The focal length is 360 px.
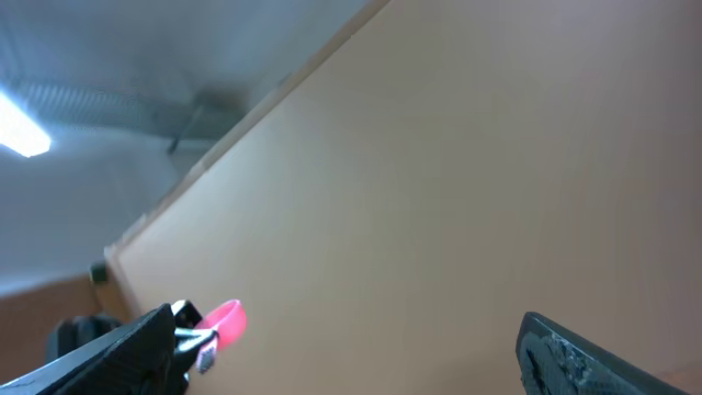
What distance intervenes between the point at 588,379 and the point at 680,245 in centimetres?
59.3

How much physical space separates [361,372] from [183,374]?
0.419 m

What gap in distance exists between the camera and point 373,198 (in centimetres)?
70.1

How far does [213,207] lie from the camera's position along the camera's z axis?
0.889m

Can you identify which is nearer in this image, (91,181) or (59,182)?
(59,182)

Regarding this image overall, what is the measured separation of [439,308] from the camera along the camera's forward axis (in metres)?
0.648

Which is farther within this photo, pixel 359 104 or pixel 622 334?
pixel 359 104

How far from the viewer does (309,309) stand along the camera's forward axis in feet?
2.539

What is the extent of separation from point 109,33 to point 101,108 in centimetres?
43.2

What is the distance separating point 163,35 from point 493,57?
7.347ft

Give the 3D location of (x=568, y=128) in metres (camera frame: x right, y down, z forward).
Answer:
(0.343, -0.105, 0.547)

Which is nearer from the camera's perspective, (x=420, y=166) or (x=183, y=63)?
(x=420, y=166)

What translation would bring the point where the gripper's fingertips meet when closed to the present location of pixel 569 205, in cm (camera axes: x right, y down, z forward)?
(34.6, -2.1, 45.4)

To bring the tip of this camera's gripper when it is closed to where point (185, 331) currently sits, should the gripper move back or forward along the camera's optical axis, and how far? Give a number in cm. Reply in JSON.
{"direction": "forward", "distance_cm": 35.9}

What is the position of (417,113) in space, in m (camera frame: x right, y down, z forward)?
(0.129, -0.154, 0.656)

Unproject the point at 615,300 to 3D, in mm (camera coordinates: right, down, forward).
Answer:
(401, 154, 526)

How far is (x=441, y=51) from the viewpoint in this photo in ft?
2.075

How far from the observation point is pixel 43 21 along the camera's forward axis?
181.4 centimetres

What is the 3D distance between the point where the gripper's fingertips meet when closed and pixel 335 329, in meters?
0.698

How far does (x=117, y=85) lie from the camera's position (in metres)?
2.161

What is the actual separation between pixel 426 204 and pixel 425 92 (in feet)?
0.671

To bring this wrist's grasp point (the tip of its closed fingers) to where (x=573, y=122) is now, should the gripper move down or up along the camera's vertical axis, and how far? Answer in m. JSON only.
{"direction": "up", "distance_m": 0.150}

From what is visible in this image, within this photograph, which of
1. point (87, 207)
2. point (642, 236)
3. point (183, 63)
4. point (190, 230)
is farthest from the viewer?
point (183, 63)

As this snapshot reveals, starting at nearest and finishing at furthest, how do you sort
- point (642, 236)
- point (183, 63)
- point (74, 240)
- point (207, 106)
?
point (642, 236)
point (74, 240)
point (183, 63)
point (207, 106)

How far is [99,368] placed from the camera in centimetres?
6.6

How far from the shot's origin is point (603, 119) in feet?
1.724

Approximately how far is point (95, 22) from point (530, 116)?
2320mm
